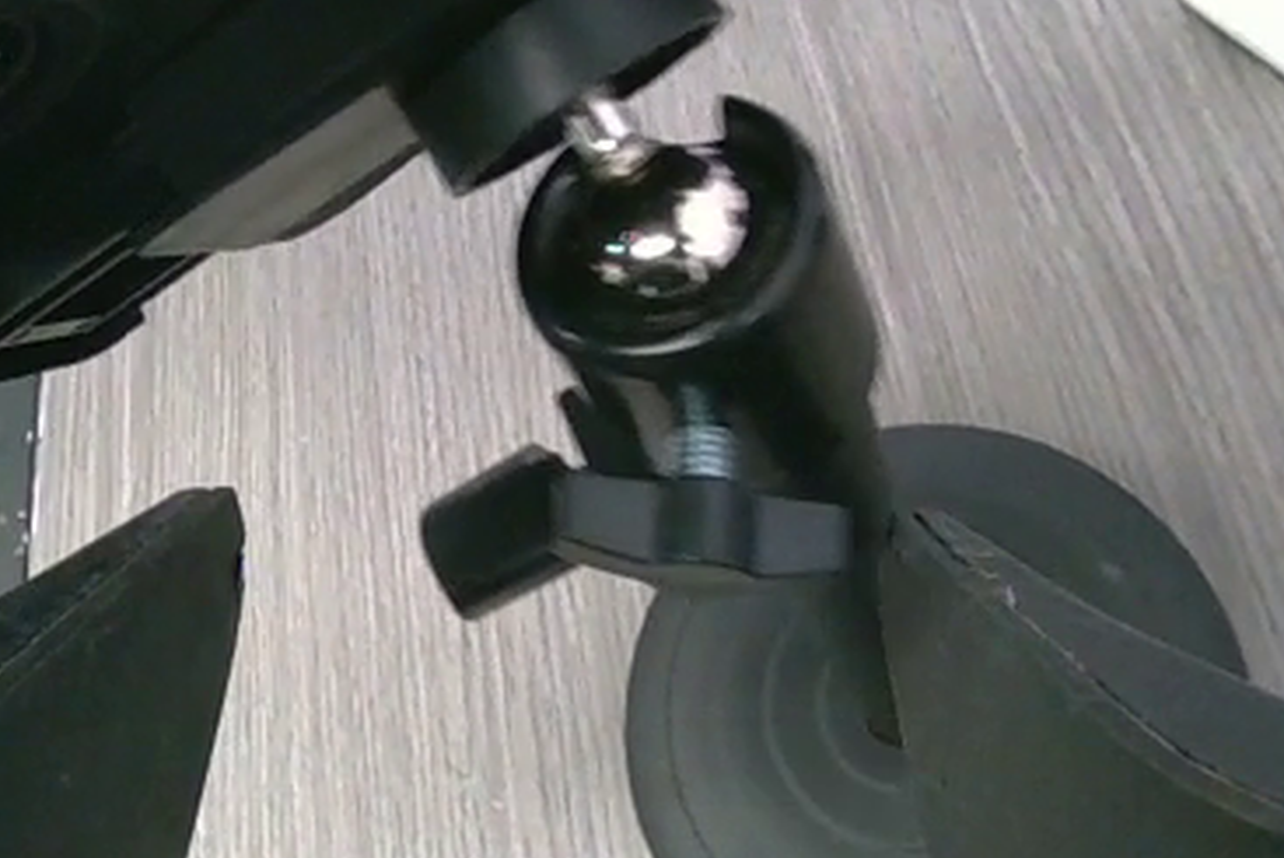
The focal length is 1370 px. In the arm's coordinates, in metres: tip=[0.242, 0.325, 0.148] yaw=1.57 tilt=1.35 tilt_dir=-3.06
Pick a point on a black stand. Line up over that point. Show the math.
Black stand: pixel (739, 485)
Going straight down, the gripper lands at: (553, 545)
Error right in the picture ≈ 0.028 m
Error up in the picture ≈ -0.008 m, after correcting for the viewing angle (in raw pixels, the point is above the landing spot)
Picture right, in the arm's axes = (cos(yaw), sin(yaw)) = (cos(1.57), sin(1.57)) = (0.001, 1.000)
Picture up, in the arm's axes = (-sin(yaw), cos(yaw)) = (-1.000, 0.001)
Move = error right × picture right + error up × picture up = 0.028 × (0.001, 1.000) + (-0.008) × (-1.000, 0.001) = (0.008, 0.028) m
Target = tip + move = (0.242, 0.325) + (0.008, 0.028) = (0.250, 0.353) m
Distance to move = √(0.008² + 0.028²) = 0.029 m
Lined up before moving (within 0.02 m)? 0.029 ≥ 0.02, so no
